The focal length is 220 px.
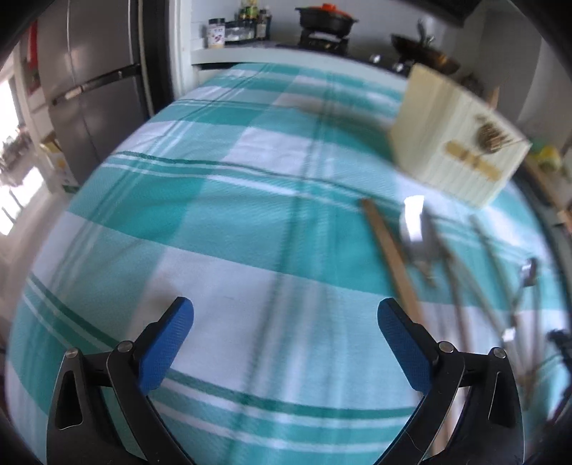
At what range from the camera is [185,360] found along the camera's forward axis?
9.7cm

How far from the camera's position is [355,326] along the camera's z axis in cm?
12.0

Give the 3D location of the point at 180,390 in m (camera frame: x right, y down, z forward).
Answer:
(-0.055, 0.081, 0.086)

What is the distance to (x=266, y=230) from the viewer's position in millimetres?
154

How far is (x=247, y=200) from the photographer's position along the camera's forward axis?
169 mm

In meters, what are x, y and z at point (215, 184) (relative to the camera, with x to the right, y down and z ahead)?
(-0.058, -0.045, 0.177)

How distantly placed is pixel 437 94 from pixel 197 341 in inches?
11.00

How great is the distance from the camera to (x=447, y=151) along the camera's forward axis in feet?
0.57

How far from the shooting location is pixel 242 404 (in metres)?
0.09

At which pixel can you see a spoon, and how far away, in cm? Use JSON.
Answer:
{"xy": [414, 229], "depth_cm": 15.0}

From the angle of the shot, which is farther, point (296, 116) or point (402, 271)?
point (296, 116)

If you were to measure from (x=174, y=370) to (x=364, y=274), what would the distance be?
13.2 cm

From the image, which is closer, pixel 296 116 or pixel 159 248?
pixel 159 248

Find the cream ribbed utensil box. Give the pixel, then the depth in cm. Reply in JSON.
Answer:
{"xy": [457, 142], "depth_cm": 16.2}

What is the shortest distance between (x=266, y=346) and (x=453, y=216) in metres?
0.23

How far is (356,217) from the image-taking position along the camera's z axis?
0.17 m

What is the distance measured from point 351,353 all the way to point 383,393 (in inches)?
1.34

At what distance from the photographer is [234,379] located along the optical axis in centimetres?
9.5
